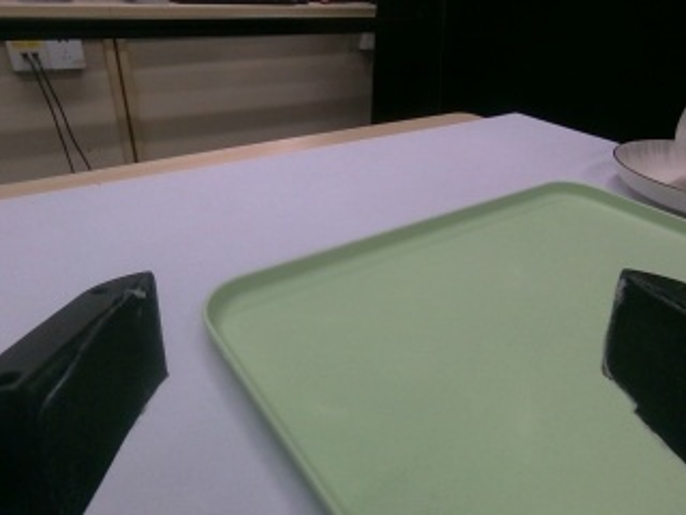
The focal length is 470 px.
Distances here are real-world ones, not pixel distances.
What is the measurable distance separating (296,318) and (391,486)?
11.0 centimetres

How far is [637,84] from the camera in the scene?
33.01 inches

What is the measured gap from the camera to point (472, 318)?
0.904 feet

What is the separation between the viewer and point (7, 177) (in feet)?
4.250

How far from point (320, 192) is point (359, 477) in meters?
0.288

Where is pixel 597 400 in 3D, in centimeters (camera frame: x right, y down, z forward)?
(12.4, 6.9, 22.7)

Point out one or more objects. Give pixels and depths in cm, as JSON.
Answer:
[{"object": "tray", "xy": [481, 344], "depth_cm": 25.7}, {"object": "table", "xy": [93, 234], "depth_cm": 34.3}]

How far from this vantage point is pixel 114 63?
1324 millimetres

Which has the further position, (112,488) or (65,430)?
(112,488)

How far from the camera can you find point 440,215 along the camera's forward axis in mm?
364

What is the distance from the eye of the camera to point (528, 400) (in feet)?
0.738

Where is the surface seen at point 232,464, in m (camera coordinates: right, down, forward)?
(-0.045, 0.085, 0.190)

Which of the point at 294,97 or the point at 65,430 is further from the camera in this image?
the point at 294,97

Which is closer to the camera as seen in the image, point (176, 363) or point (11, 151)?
point (176, 363)

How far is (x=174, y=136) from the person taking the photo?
5.018ft

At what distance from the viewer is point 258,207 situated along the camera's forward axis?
39.8cm

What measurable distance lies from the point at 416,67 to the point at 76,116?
38.81 inches

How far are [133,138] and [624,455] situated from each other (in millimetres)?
1554
